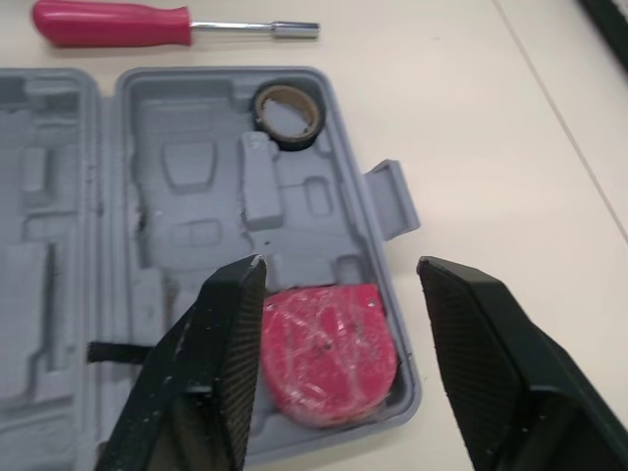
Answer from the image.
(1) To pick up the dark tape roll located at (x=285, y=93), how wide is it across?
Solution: around 4.6 cm
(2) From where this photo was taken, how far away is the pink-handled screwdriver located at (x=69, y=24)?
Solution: around 21.6 cm
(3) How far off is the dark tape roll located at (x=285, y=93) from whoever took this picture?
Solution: around 22.9 cm
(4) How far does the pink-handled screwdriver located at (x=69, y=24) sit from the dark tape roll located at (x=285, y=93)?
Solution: around 12.8 cm
